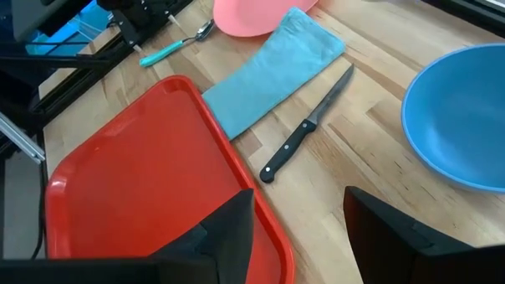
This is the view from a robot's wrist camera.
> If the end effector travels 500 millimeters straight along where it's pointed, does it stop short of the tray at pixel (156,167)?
No
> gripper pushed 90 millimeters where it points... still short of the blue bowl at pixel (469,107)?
Yes
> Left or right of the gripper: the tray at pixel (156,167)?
left
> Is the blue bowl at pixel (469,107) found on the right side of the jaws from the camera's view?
Yes
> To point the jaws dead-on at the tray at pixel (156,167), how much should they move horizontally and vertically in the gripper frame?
206 millimeters to the left; 130 millimeters down
